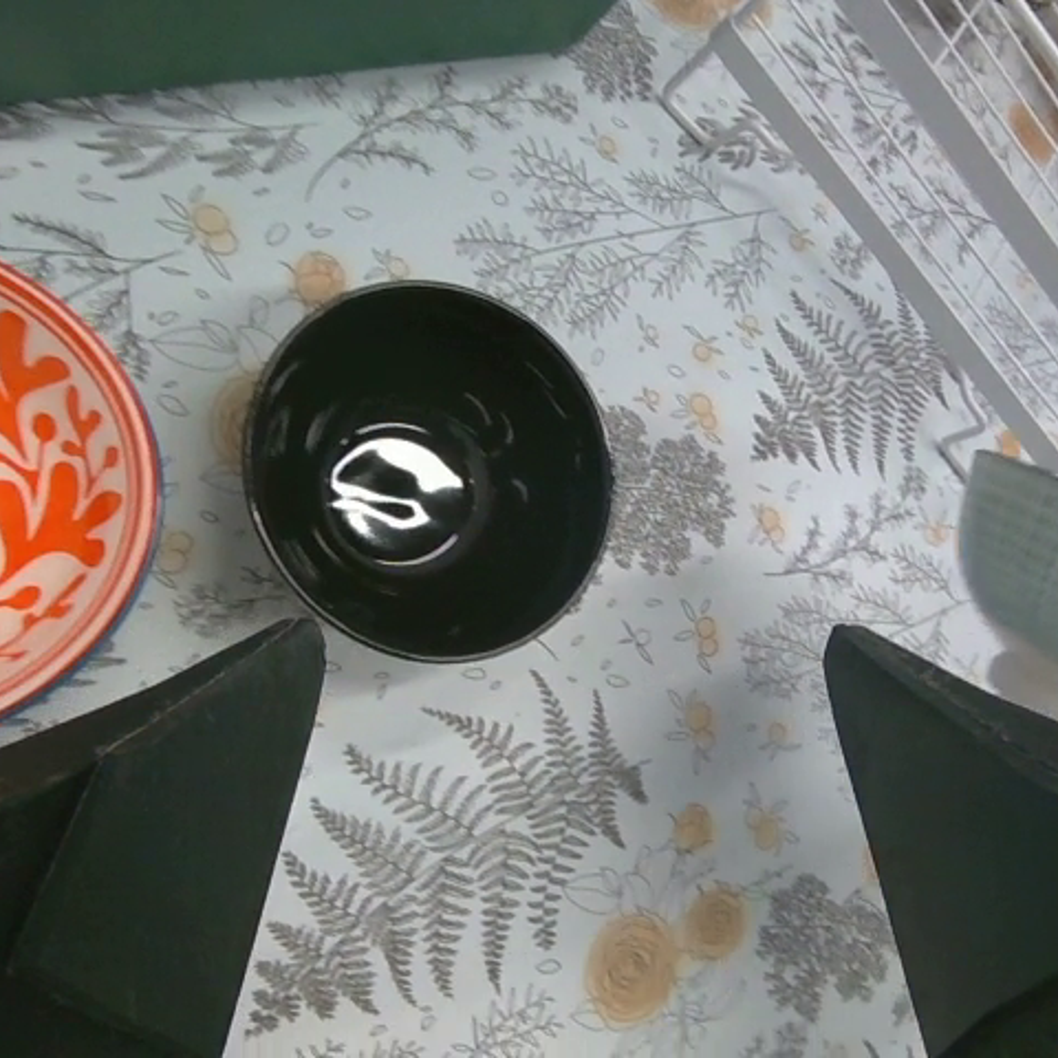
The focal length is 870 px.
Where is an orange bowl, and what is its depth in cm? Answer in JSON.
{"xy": [27, 474], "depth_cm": 22.3}
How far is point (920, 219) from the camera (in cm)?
46.4
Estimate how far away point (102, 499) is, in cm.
21.4
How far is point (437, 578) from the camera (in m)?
0.289
